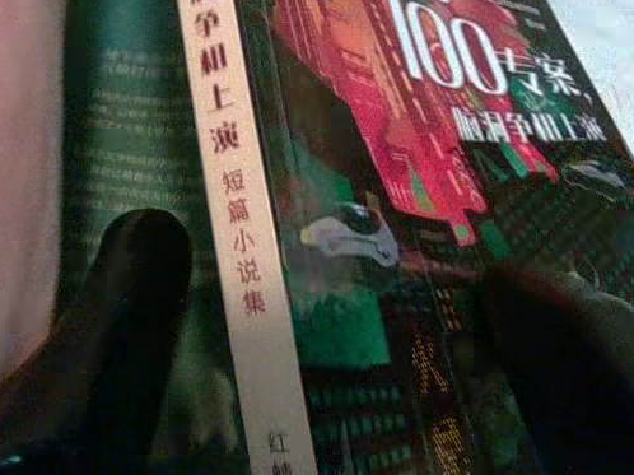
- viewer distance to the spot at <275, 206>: 8 cm
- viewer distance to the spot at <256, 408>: 7 cm
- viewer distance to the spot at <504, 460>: 9 cm
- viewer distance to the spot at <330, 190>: 9 cm
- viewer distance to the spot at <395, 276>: 9 cm
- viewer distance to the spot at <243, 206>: 8 cm
